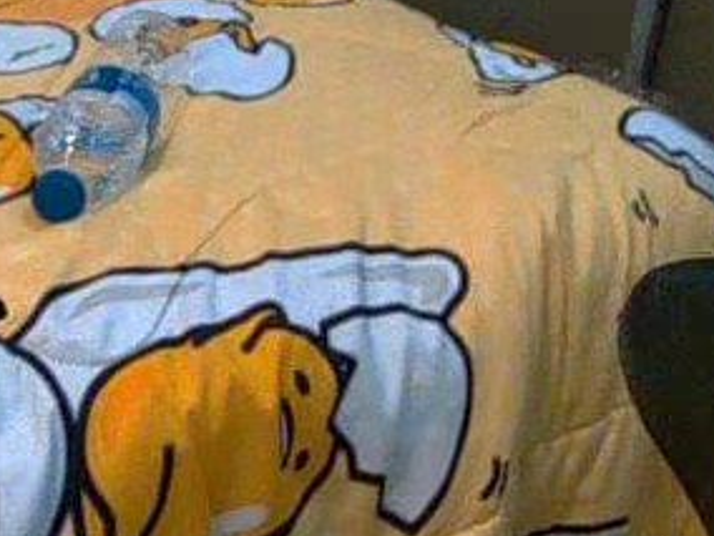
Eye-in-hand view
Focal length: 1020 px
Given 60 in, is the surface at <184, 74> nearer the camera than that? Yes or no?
Yes
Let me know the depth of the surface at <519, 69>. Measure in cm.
Roughly 80.7 cm
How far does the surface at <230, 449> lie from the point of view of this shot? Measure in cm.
Roughly 47.6 cm
